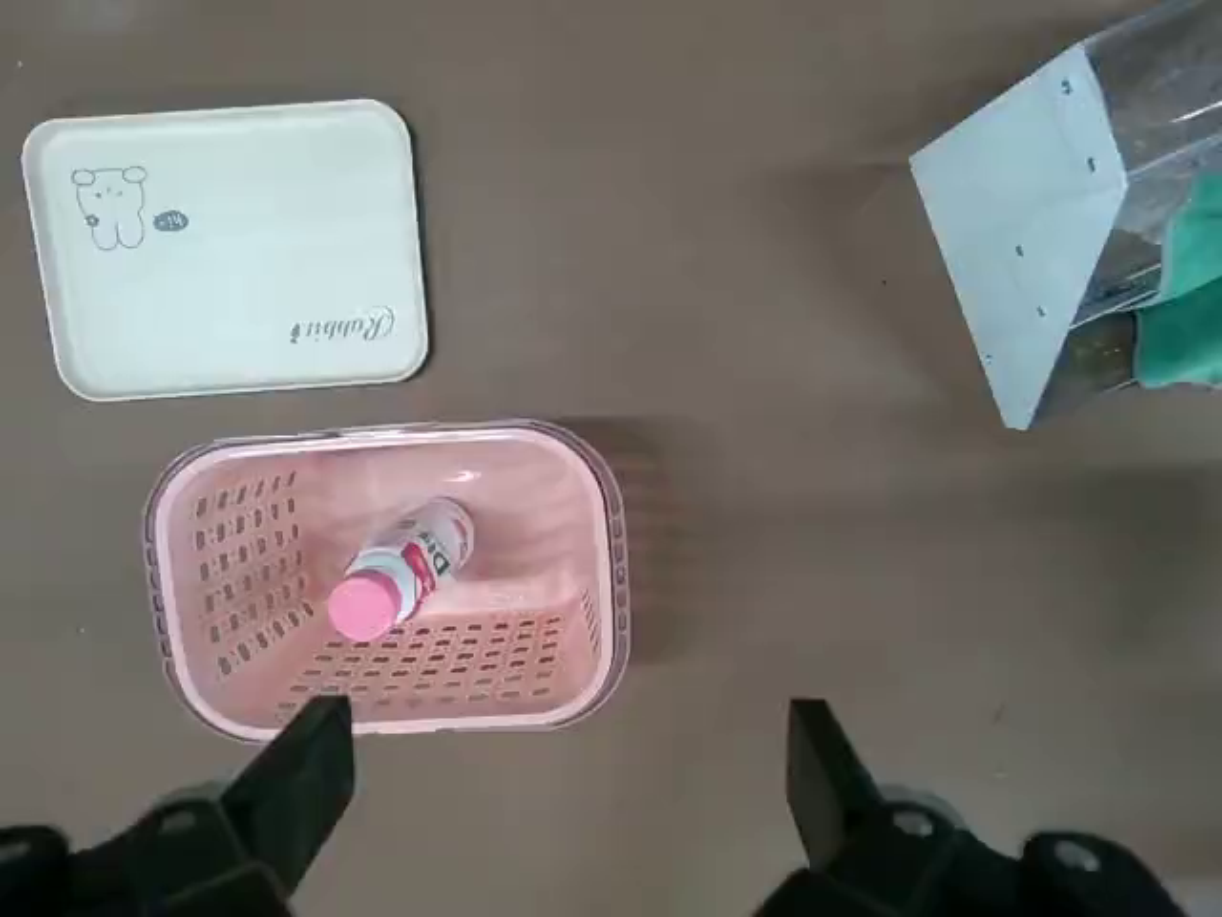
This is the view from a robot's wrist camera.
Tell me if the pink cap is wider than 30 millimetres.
Yep
